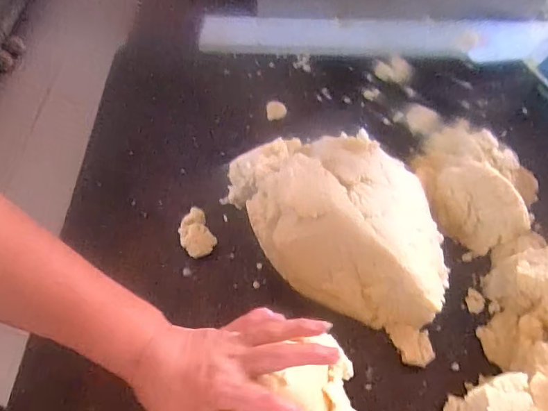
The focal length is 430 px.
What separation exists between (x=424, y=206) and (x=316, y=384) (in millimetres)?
259

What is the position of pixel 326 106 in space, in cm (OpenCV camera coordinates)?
(9.8, -18.4, 80.7)

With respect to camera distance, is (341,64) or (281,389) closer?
(281,389)

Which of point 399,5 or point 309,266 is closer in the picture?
point 309,266

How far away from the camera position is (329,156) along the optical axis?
1.740 feet

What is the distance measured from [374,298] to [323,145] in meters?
0.20

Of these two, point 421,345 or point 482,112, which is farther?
point 482,112

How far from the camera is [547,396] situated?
37.4 cm

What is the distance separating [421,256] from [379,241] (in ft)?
0.24

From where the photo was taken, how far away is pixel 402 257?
471 mm

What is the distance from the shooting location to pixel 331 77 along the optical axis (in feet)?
2.64

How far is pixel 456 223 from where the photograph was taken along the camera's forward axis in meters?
0.58

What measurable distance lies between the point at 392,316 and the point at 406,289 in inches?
1.72

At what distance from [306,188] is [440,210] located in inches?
8.67

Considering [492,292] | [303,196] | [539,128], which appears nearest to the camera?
[303,196]

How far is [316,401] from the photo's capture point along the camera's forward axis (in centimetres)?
38.7

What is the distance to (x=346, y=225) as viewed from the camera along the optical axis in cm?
45.4

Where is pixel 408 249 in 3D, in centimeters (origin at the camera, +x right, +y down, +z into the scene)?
(15.0, 4.9, 48.1)

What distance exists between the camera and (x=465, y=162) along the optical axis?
58.3 centimetres

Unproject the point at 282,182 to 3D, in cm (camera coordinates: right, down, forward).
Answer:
(1.0, -2.5, 48.5)

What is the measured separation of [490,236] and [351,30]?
646mm

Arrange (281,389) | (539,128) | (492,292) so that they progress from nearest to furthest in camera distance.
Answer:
1. (281,389)
2. (492,292)
3. (539,128)

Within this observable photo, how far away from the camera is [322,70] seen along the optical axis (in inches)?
32.29
